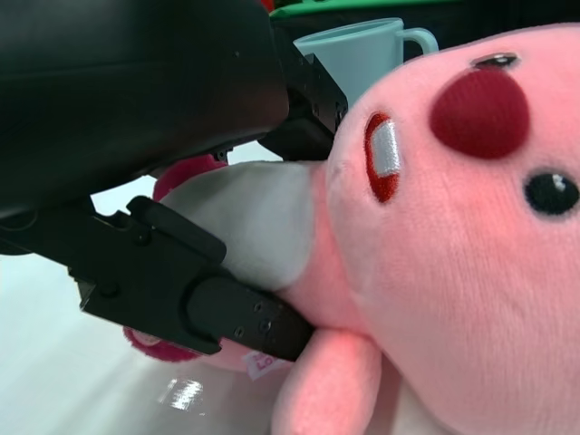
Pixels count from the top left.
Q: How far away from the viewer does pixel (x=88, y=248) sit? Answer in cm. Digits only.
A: 7
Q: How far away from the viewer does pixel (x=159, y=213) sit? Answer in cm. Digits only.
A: 8
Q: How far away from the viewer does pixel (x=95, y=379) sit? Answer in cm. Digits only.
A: 15
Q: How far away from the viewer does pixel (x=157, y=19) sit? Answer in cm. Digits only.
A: 6
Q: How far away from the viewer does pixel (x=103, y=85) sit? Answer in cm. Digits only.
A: 6
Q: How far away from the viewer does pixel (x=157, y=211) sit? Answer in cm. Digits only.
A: 8
